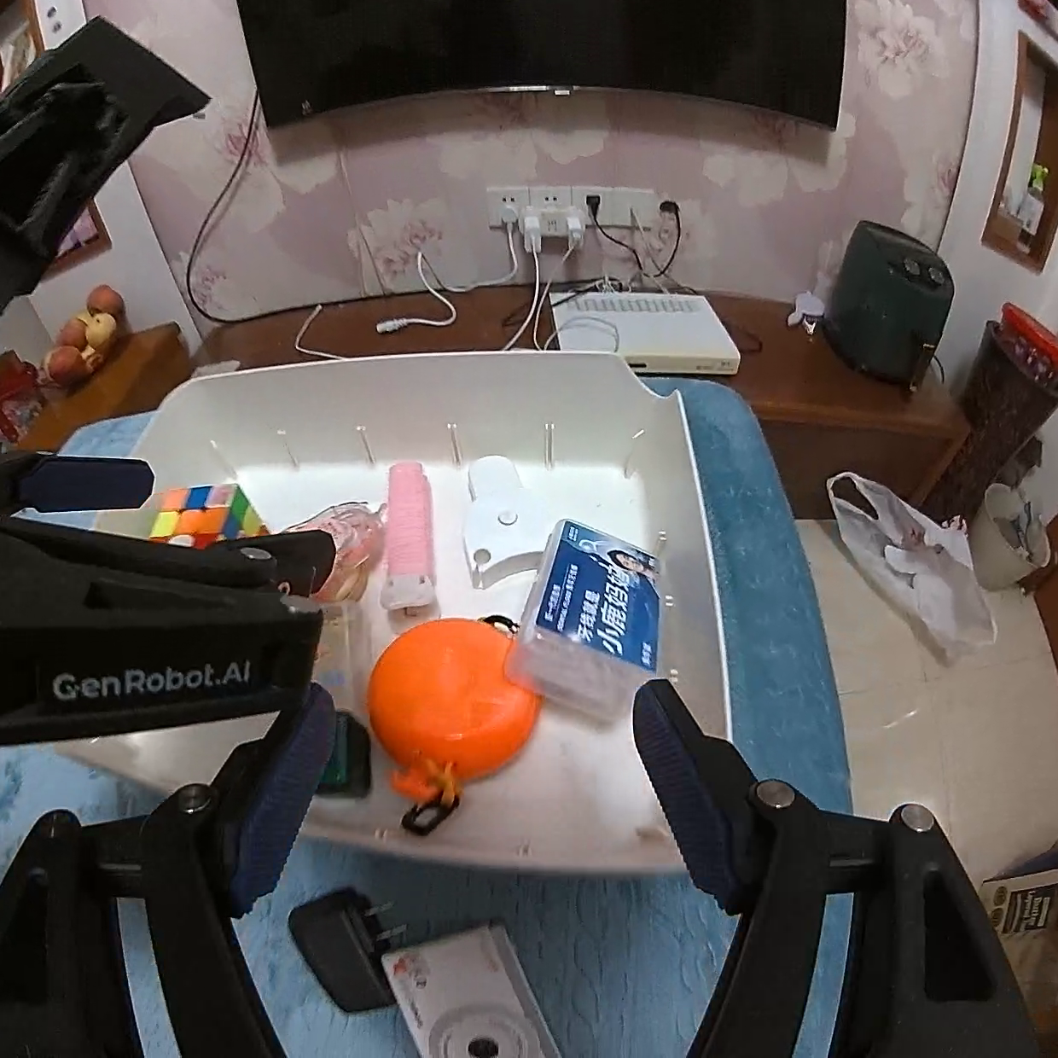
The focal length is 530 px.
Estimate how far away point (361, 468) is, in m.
0.347
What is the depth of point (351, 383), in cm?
29.4
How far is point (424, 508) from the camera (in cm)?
29.7
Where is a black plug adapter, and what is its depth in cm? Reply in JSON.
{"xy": [342, 940], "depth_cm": 17.4}
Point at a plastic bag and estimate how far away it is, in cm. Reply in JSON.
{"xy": [915, 559], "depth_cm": 91.4}
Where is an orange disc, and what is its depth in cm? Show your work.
Location: (446, 709)
Edge pixels: (375, 735), (505, 675)
Span in the image = sqrt((505 - 375)^2 + (735 - 675)^2) = 143 px
Real span: about 6.1 cm
Depth = focal length * real span / span in the image = 530 * 6.1 / 143 = 22.6 cm
